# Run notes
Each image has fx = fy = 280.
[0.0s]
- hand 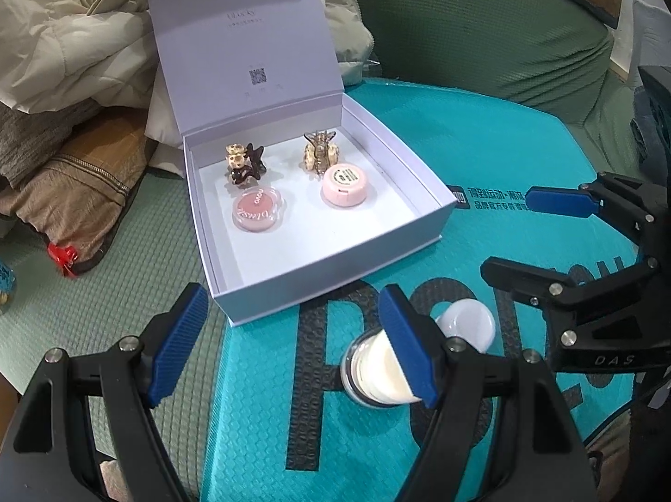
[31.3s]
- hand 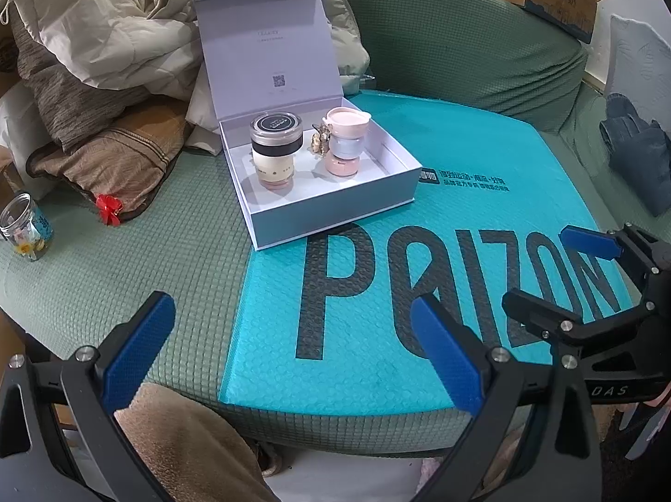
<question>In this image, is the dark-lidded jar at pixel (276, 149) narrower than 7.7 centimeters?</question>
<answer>Yes.</answer>
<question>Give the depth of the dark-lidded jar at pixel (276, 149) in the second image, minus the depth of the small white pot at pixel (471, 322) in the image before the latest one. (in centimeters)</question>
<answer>18.4 centimeters.</answer>
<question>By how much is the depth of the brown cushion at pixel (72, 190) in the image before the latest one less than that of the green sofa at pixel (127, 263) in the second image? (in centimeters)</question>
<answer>4.2 centimeters.</answer>
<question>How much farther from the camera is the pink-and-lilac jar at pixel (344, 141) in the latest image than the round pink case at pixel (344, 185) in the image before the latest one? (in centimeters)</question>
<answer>7.7 centimeters.</answer>
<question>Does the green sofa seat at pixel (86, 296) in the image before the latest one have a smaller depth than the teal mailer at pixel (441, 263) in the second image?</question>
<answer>Yes.</answer>
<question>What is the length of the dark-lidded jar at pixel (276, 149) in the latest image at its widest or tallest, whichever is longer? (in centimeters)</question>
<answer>10.1 centimeters.</answer>
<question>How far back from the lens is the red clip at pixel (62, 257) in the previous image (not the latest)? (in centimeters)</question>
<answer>25.1 centimeters.</answer>
